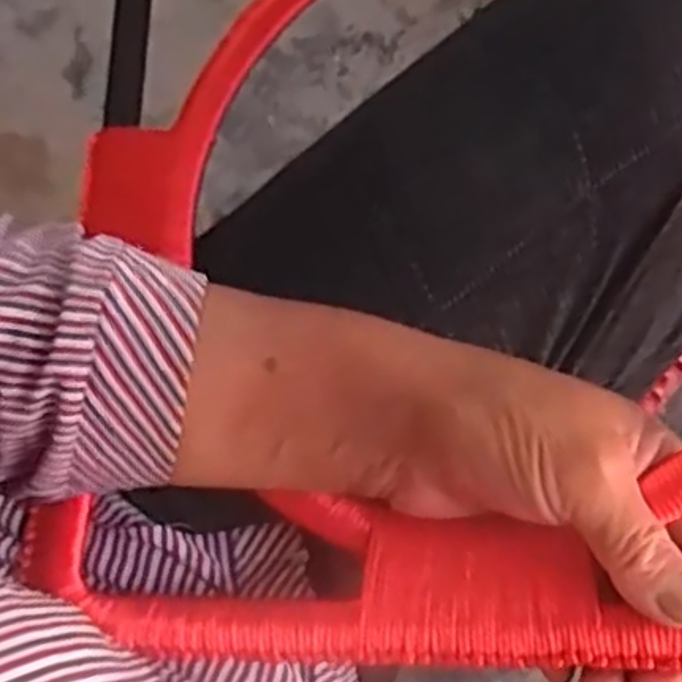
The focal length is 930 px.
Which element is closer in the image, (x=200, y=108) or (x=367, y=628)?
(x=367, y=628)

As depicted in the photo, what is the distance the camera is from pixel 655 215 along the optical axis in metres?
0.34

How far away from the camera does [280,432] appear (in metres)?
0.31

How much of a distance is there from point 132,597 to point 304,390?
0.10 meters

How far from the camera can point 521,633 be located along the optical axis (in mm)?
291

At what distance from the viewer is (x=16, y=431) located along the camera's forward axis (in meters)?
0.32

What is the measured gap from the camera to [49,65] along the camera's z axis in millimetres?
963

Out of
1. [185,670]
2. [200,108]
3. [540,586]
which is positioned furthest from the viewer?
[200,108]

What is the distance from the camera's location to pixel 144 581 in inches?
13.73

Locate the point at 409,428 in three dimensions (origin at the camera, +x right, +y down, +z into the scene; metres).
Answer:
(0.022, 0.028, 0.296)

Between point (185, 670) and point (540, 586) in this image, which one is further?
point (185, 670)

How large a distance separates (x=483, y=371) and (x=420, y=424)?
0.03 metres

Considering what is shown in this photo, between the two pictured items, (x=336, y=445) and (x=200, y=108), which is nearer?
(x=336, y=445)

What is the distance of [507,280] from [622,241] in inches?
1.82

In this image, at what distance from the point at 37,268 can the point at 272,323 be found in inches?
2.89

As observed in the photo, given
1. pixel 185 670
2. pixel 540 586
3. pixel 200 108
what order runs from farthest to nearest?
1. pixel 200 108
2. pixel 185 670
3. pixel 540 586

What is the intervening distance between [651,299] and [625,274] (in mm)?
21

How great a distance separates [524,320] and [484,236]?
0.119ft

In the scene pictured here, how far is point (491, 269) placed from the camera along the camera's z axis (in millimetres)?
340

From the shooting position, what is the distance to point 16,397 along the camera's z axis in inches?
12.20

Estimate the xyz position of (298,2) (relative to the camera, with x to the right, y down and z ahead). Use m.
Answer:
(-0.014, -0.135, 0.405)

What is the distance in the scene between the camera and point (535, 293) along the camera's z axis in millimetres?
345

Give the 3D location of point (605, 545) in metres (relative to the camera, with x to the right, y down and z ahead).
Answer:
(0.081, 0.063, 0.271)
